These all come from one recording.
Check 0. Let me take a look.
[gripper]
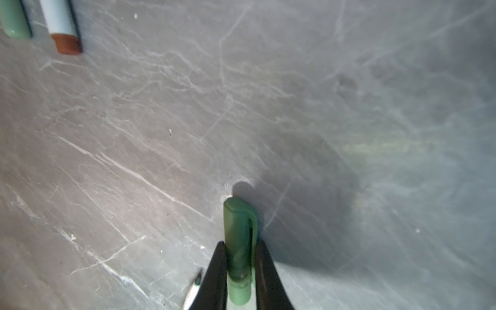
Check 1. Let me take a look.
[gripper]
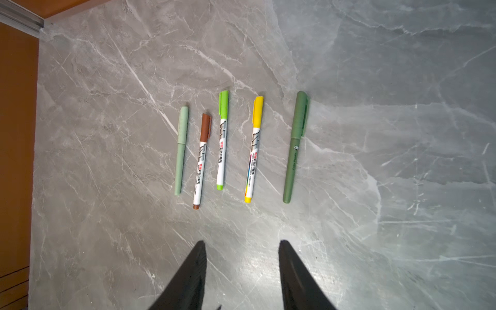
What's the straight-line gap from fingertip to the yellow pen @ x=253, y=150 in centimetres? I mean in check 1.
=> 16.2 cm
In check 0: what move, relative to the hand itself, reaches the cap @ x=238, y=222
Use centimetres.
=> 0.2 cm left, 2.3 cm up, 0.3 cm back
